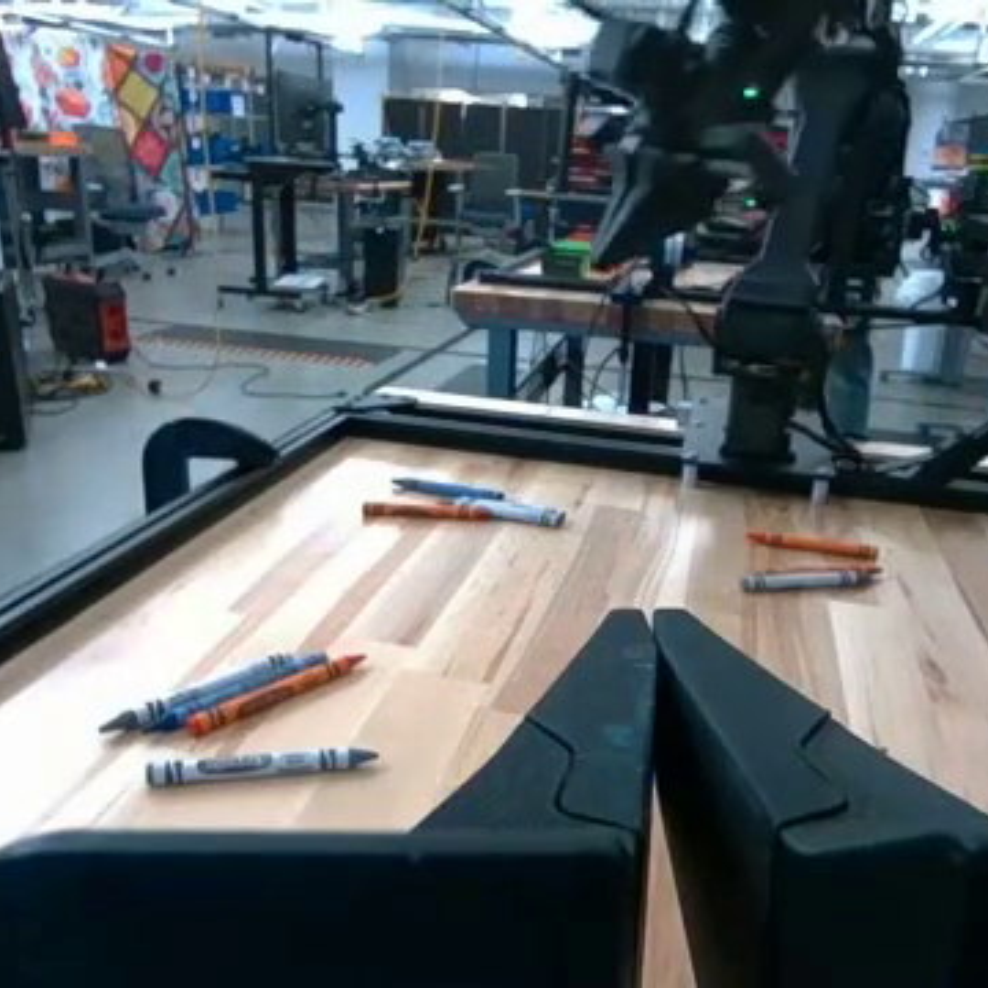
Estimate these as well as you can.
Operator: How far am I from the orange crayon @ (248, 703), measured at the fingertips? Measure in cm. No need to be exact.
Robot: roughly 35 cm
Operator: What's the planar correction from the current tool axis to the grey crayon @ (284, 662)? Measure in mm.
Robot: 156 mm to the left, then 171 mm down
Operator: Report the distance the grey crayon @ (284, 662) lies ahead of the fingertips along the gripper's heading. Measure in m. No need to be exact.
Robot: roughly 0.29 m
